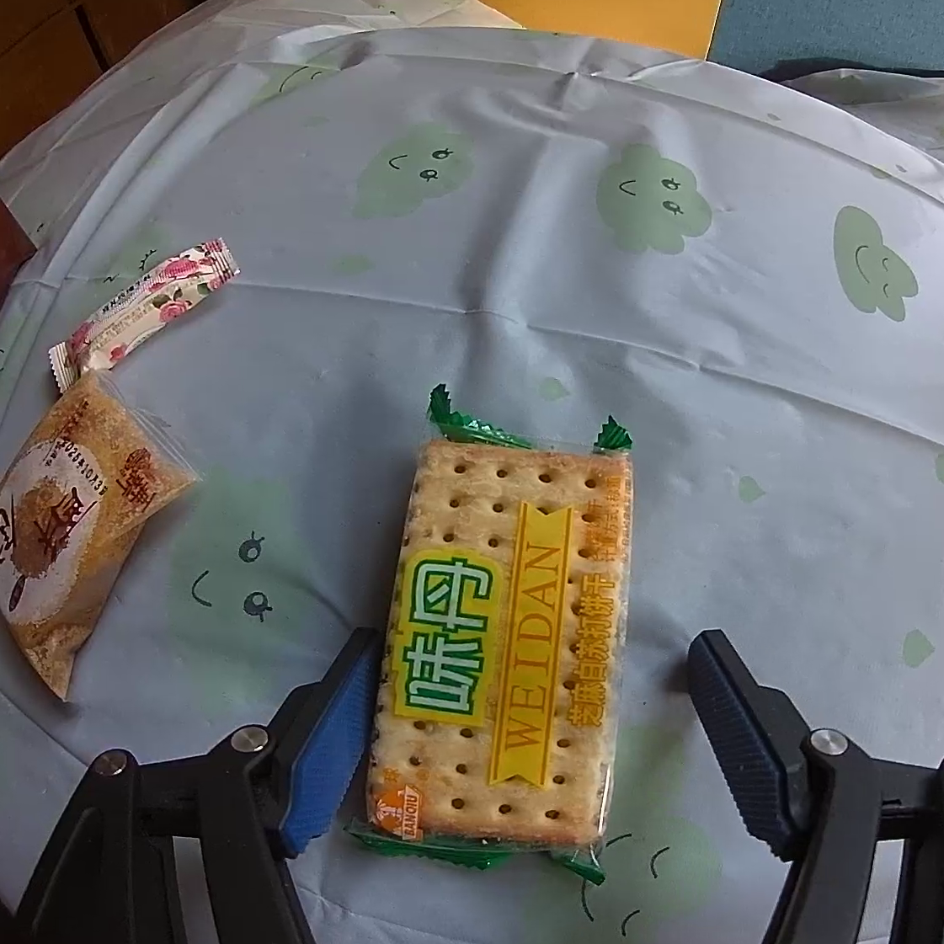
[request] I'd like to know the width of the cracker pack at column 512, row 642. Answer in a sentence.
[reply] For the cracker pack at column 512, row 642, the width is 0.046 m.
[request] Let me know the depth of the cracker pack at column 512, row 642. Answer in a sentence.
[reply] The depth of the cracker pack at column 512, row 642 is 0.098 m.
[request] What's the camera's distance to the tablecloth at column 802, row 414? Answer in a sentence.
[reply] The distance between the lens and the tablecloth at column 802, row 414 is 0.139 m.
